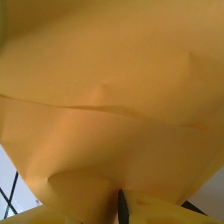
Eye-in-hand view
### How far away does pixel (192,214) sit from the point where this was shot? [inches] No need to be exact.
3

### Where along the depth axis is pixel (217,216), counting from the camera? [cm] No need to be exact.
9

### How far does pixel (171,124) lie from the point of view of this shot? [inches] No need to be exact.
4

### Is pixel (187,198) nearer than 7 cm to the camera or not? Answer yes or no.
no

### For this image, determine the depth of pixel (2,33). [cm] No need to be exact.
4

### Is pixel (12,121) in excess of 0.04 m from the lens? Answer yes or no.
yes

